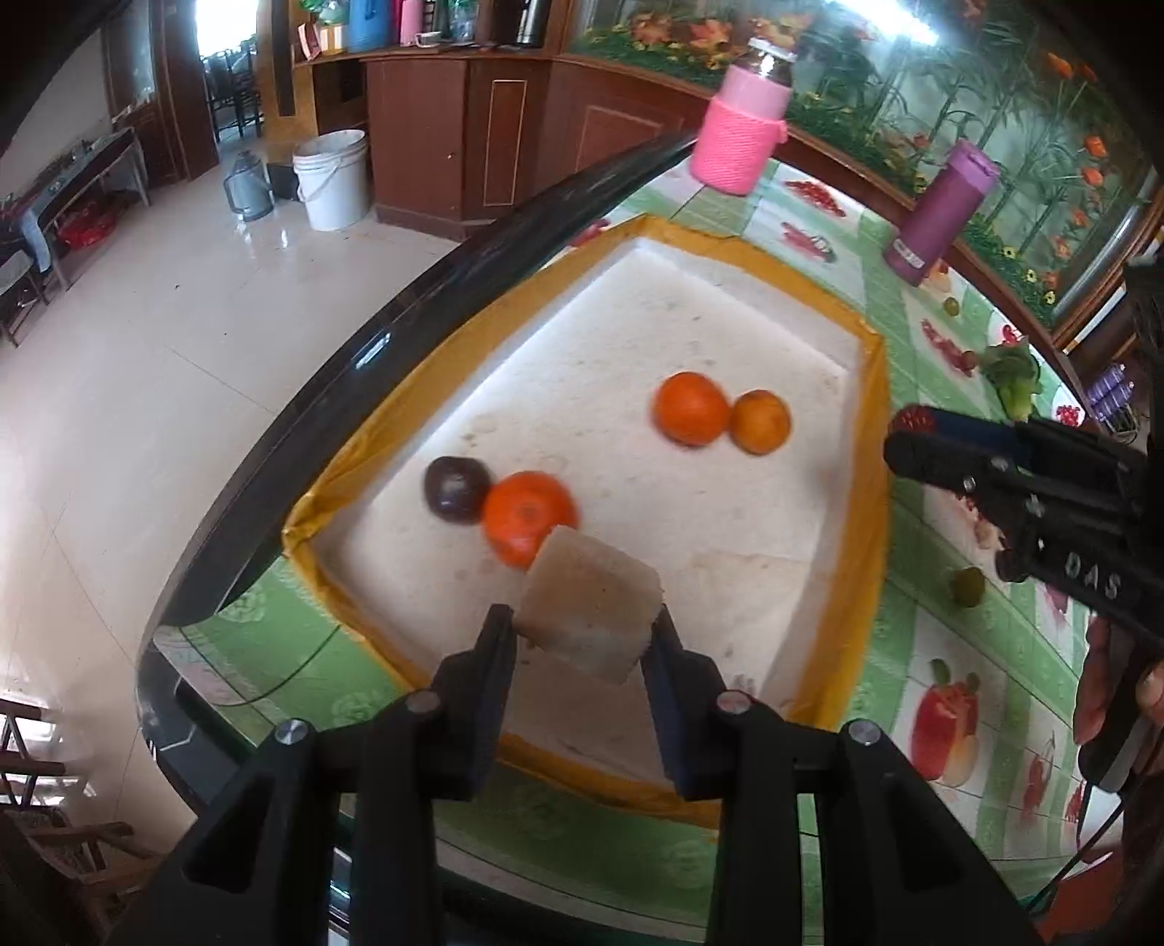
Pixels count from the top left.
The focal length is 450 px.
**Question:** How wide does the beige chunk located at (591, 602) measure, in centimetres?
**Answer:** 3.3 cm

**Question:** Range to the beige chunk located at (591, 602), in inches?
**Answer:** 4.1 in

